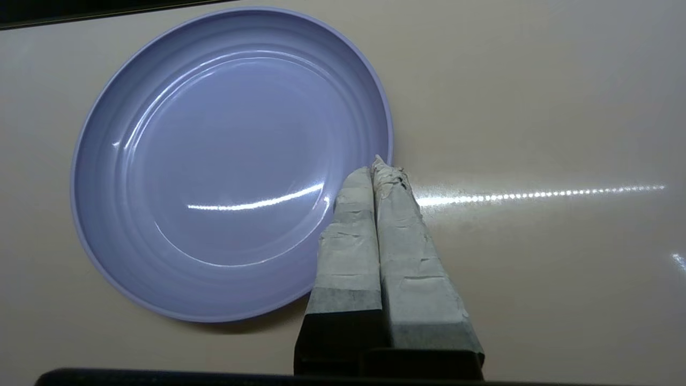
From the camera, how far is pixel 260,294? Answer: The depth of pixel 260,294 is 7.5 inches.
Tell me the distance between the camera and pixel 168,165. Answer: The image puts pixel 168,165 at a depth of 9.1 inches.
Is pixel 661,315 or is pixel 178,116 the farther one from the camera? Answer: When pixel 661,315 and pixel 178,116 are compared by camera distance, the farther is pixel 178,116.
pixel 645,246 further from lens than pixel 37,60 Answer: no
